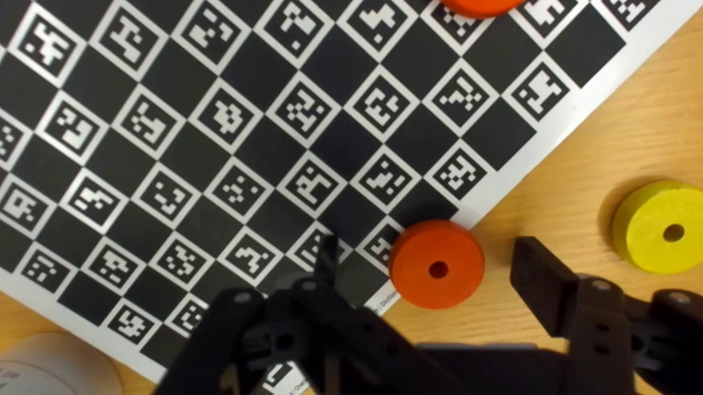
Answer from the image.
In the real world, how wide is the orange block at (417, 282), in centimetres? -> 3.6 centimetres
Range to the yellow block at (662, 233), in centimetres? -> 15.4 centimetres
